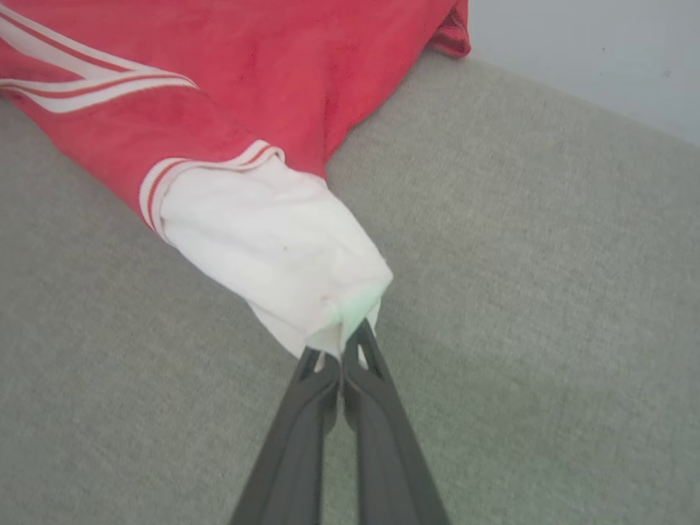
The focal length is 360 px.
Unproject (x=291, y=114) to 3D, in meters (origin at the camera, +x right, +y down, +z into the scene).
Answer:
(-0.033, -0.084, 0.202)

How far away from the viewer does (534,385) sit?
0.579ft

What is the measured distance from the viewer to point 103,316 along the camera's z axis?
18.0 centimetres

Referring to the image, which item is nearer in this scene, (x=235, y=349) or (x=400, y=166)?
(x=235, y=349)

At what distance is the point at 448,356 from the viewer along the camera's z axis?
0.584 feet

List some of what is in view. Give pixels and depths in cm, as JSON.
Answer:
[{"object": "garment", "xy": [174, 58], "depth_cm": 21.4}]

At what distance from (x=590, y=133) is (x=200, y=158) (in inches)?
9.99

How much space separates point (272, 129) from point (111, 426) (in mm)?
171

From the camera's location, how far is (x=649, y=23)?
0.324 metres

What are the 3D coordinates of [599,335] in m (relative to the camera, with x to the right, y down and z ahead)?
(0.128, 0.038, 0.189)

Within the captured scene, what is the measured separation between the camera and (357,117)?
223 mm

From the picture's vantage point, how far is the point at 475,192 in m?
0.217

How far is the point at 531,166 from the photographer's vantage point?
0.755 ft

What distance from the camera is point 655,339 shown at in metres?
0.192

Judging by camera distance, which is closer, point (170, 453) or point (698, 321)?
point (170, 453)

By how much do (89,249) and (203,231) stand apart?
0.084 metres

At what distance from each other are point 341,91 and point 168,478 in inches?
8.93
